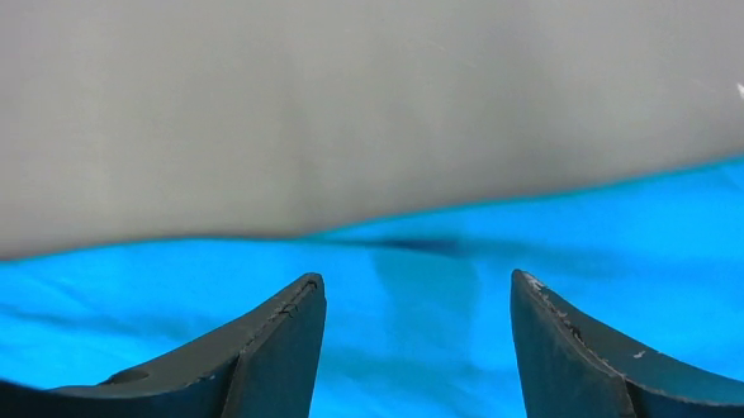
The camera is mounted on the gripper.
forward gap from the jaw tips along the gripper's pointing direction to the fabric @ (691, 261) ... 2 cm
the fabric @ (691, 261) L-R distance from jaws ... Right: 10 cm
